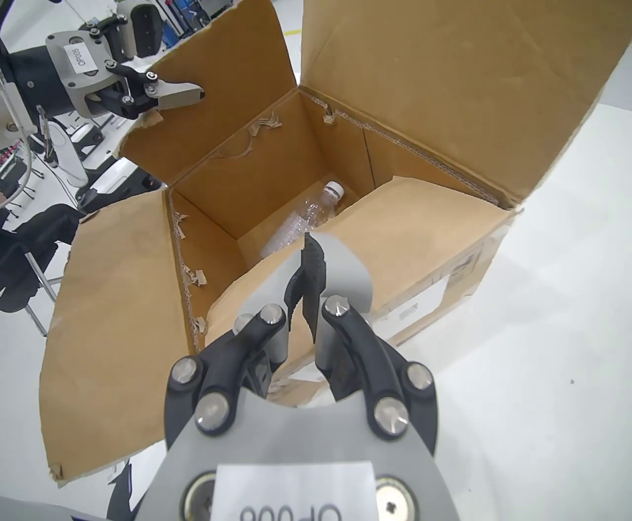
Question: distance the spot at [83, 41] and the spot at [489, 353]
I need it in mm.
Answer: 488 mm

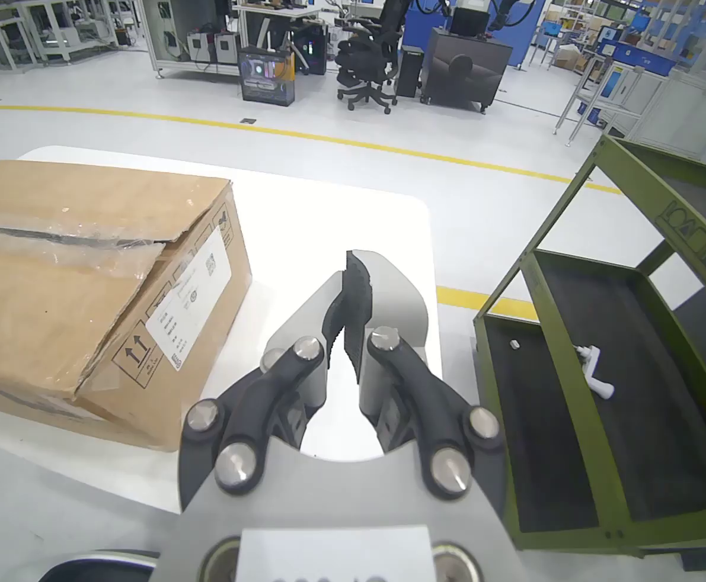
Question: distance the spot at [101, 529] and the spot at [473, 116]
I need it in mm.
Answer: 3984 mm

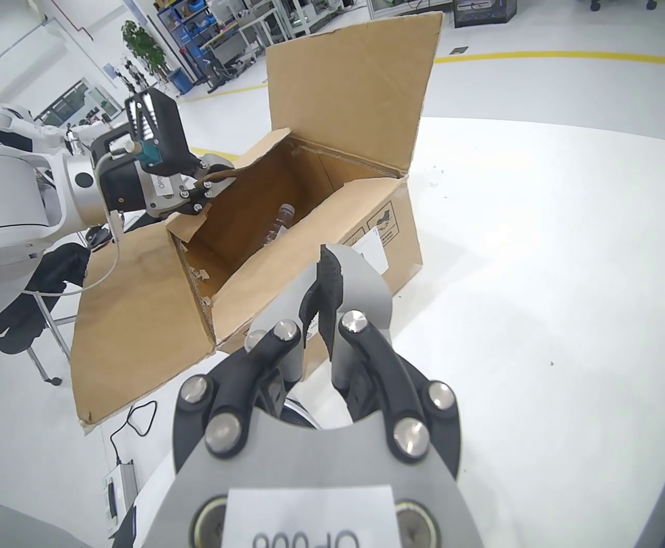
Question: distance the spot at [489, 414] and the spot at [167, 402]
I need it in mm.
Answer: 1358 mm

